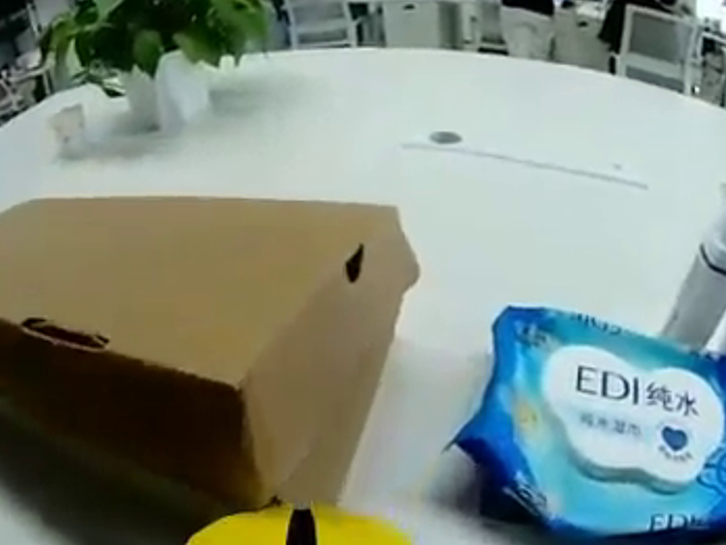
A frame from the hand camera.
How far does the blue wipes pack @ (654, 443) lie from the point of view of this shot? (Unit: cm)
16.1
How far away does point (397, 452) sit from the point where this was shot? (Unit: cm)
21.1
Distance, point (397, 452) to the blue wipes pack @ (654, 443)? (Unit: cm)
13.0
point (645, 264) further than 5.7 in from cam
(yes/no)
Yes.
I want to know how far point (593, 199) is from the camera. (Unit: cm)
39.7
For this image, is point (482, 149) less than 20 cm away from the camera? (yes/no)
No.
